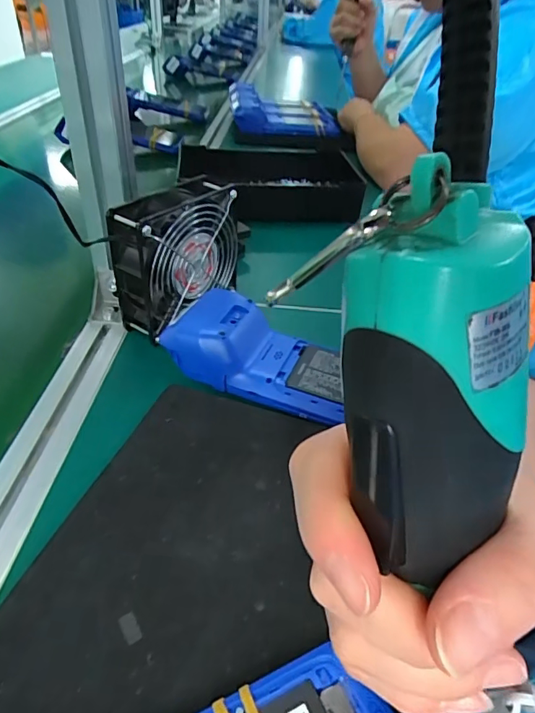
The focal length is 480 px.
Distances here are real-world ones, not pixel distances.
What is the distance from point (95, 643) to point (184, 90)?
1.488 m

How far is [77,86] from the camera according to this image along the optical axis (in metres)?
0.362

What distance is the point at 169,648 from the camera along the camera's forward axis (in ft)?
0.783

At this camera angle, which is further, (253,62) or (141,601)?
(253,62)

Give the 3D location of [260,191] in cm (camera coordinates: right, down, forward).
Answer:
(-0.9, -21.3, 62.1)

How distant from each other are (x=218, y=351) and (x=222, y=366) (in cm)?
1.3

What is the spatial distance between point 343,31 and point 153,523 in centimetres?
90.5

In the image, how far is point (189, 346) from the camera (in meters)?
0.377

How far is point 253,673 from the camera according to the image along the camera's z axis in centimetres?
23.3

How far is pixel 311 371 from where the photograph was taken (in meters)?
0.389

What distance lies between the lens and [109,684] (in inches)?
8.90

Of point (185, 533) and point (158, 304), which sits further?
point (158, 304)

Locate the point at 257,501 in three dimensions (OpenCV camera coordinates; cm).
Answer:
(-0.6, 9.3, 30.8)

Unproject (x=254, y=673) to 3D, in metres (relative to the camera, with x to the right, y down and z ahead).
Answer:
(-0.006, 0.154, 0.233)

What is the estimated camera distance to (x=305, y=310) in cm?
49.4

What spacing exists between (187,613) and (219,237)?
313mm

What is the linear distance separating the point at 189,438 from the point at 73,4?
0.312m

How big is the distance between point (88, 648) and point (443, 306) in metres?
0.244

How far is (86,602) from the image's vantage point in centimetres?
25.2

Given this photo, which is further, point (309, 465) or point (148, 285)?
point (148, 285)

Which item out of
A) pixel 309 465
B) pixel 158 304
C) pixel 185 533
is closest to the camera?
pixel 309 465

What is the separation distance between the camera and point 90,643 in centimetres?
23.8

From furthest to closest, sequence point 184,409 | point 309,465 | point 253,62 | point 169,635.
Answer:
1. point 253,62
2. point 184,409
3. point 169,635
4. point 309,465
